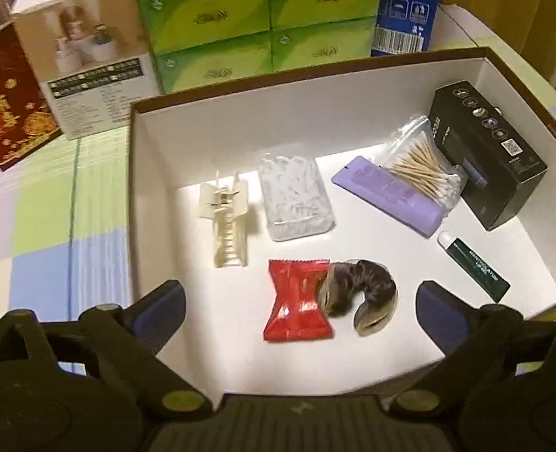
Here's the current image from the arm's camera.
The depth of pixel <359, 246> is 14.0 inches.
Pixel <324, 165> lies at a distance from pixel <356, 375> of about 8.3 inches.
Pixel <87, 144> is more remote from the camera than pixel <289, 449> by 15.1 inches.
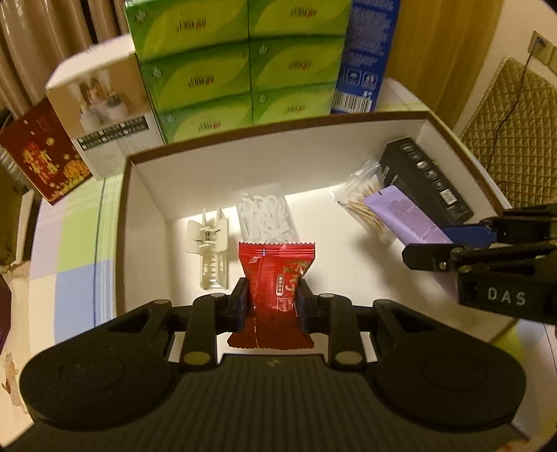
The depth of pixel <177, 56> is 9.5 inches.
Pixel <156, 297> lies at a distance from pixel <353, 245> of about 8.6 inches.
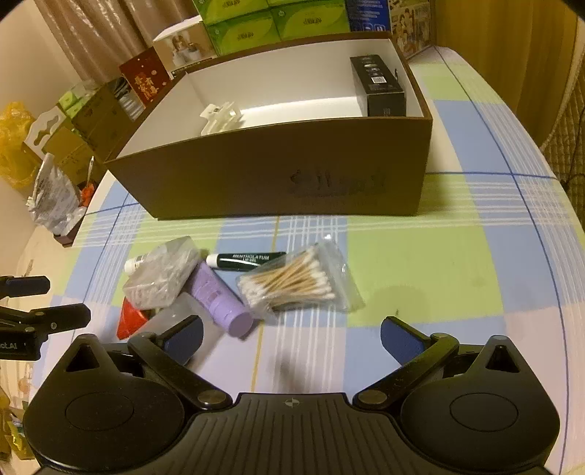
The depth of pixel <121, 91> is 41.5 inches.
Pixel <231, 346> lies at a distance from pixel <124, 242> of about 9.8 inches.
